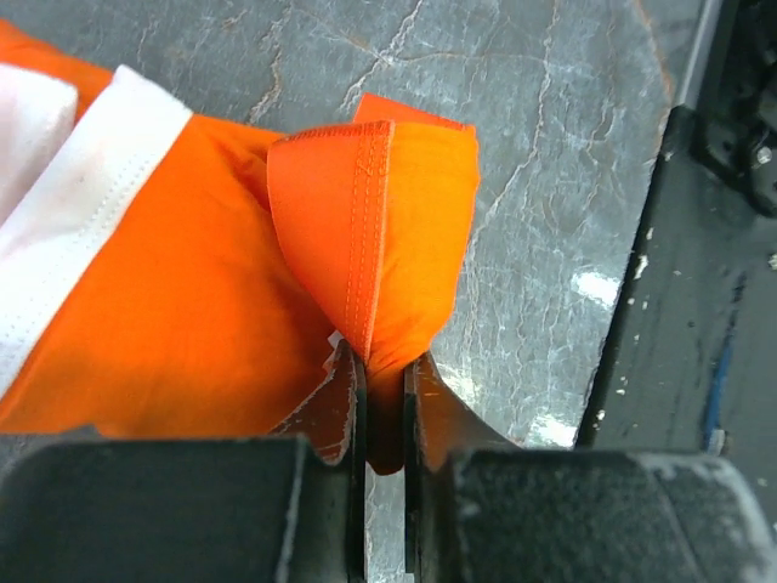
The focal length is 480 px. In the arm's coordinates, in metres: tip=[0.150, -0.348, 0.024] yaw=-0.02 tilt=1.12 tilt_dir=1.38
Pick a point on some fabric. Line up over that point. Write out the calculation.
Fabric: at (255, 243)
Where the gripper would land: (390, 352)
Offset right in the image ≈ -0.043 m
Offset up in the image ≈ 0.027 m
Image right, in the arm's axes = (cos(yaw), sin(yaw)) = (cos(-0.02), sin(-0.02)) = (1.000, -0.020)
Image up, in the arm's axes = (-sin(yaw), cos(yaw)) = (0.020, 1.000)
Move = offset right × image right + offset up × image up = -0.043 × (1.000, -0.020) + 0.027 × (0.020, 1.000) = (-0.042, 0.028) m
New position = tip + move = (0.150, -0.348) + (-0.042, 0.028) = (0.108, -0.320) m
Distance to move = √((-0.042)² + 0.028²) = 0.050 m
Lined up already (within 0.02 m)? 0.050 ≥ 0.02, so no
